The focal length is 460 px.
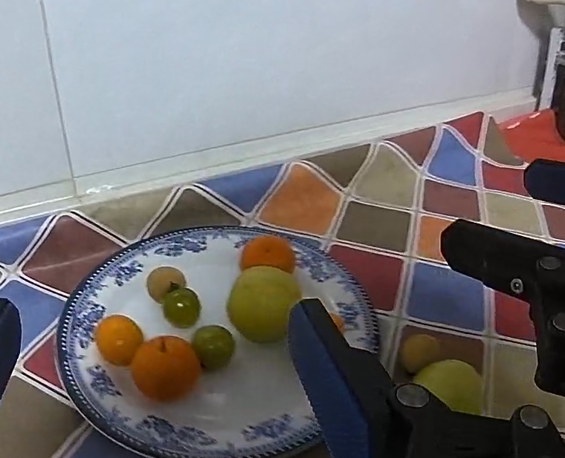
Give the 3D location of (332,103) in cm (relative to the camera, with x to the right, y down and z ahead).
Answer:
(5.6, -12.8, 46.5)

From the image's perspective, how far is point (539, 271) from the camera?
0.395ft

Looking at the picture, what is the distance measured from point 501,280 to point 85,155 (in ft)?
1.092

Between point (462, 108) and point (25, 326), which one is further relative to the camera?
point (462, 108)

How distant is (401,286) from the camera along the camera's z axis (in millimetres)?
366

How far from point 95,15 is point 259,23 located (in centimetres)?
14.6

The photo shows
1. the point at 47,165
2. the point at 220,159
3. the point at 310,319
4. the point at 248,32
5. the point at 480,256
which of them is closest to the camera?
the point at 310,319

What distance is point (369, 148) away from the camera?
0.478 meters

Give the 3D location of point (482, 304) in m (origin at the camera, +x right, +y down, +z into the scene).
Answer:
(0.168, 0.063, 0.350)

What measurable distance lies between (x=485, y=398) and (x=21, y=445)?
29.6 centimetres

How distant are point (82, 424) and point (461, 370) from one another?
0.736ft

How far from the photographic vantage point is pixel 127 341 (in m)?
0.269

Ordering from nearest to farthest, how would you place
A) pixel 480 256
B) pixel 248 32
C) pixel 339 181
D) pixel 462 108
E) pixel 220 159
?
pixel 480 256 < pixel 248 32 < pixel 220 159 < pixel 339 181 < pixel 462 108

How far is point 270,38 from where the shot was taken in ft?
1.279

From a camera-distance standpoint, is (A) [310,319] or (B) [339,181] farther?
(B) [339,181]

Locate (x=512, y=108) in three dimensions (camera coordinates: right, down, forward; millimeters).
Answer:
(375, -172, 642)

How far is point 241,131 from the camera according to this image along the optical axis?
425 mm

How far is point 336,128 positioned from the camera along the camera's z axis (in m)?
0.481

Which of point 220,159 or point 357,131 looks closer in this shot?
point 220,159

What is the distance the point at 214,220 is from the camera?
407 millimetres

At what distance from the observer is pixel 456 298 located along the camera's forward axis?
35.5 centimetres

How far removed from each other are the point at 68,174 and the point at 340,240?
0.247m
